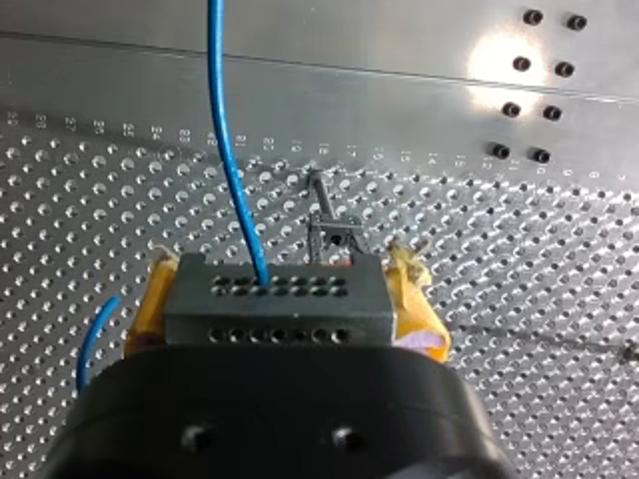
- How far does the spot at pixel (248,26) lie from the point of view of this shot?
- 45 cm.
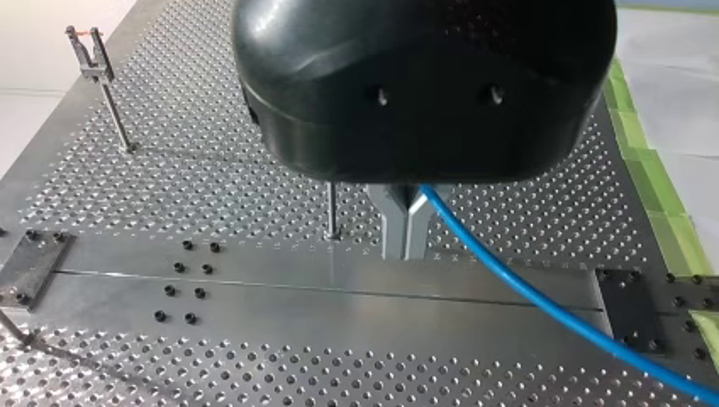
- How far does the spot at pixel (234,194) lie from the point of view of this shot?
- 63 cm.
